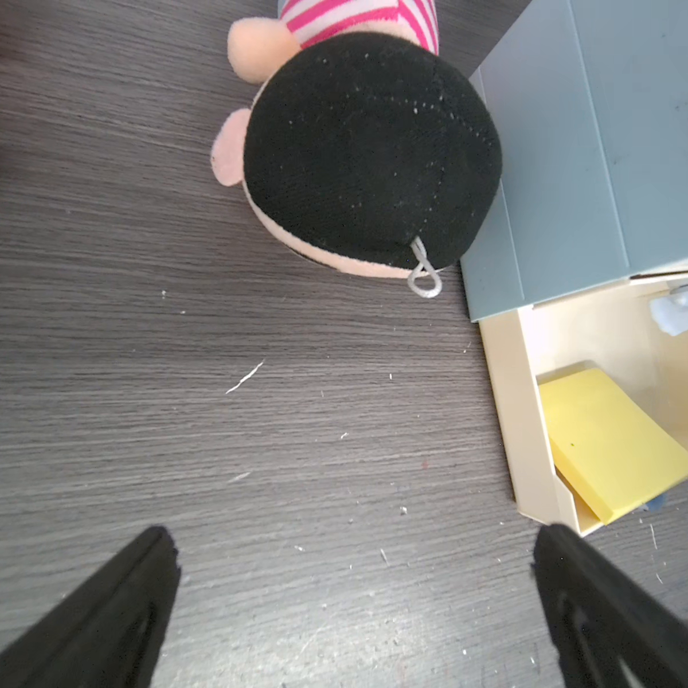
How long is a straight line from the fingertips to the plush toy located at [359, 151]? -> My estimate: 119 millimeters.
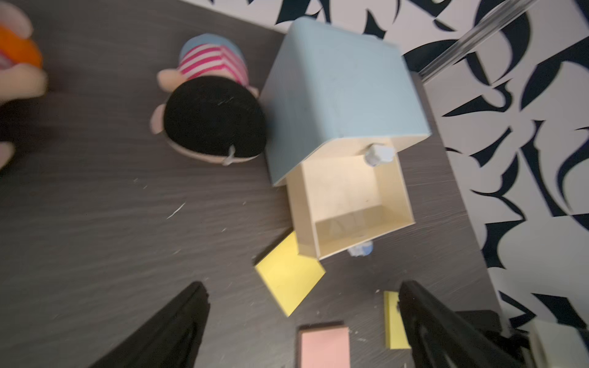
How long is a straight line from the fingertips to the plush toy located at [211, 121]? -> My estimate: 182 millimeters.
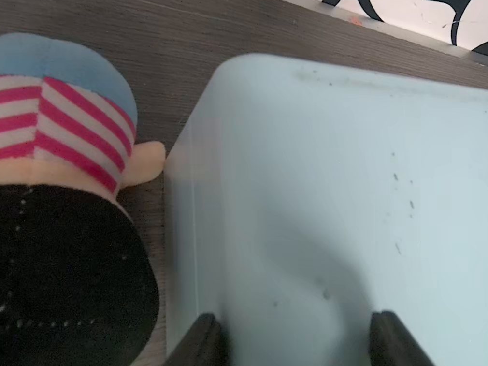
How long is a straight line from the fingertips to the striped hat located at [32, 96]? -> My estimate: 148 millimeters.
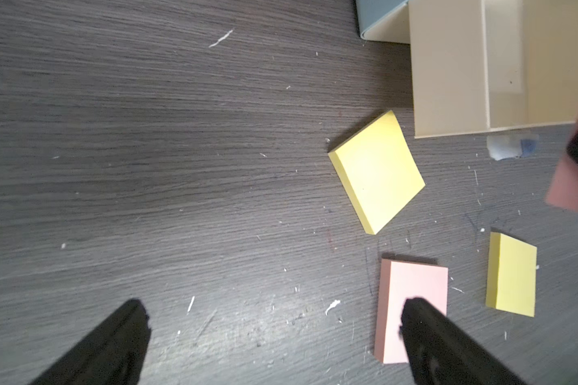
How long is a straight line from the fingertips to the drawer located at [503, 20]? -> My estimate: 324 millimeters.
